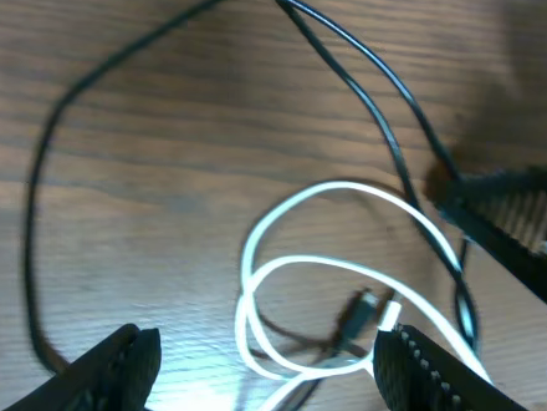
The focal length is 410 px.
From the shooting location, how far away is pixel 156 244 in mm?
202

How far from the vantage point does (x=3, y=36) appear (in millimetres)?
184

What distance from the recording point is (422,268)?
0.243 metres

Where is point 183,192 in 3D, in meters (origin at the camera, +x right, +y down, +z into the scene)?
(-0.046, -0.007, 0.205)

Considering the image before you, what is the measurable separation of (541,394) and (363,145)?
0.677ft

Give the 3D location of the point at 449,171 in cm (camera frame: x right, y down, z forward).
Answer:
(10.7, -2.1, 24.7)

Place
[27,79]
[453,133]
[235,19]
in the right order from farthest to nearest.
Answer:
[453,133], [235,19], [27,79]

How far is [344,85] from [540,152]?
5.74 inches

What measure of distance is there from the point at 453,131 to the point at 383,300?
0.112 metres

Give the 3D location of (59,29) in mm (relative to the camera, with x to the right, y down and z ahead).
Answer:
(-103, -84, 191)

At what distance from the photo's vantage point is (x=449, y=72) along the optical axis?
9.83 inches

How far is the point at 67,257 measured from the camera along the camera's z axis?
190 millimetres

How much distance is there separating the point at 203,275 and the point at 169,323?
0.094ft

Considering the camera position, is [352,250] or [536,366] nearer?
[352,250]

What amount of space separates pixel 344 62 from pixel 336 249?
10.6 centimetres

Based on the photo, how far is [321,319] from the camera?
0.738 ft

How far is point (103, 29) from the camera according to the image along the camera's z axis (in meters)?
0.196

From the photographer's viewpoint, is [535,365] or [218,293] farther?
[535,365]

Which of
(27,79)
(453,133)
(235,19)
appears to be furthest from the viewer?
(453,133)

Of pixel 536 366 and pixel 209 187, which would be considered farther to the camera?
pixel 536 366

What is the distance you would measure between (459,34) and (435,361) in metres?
0.239

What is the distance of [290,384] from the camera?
0.220m

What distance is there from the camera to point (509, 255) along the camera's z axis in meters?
0.197
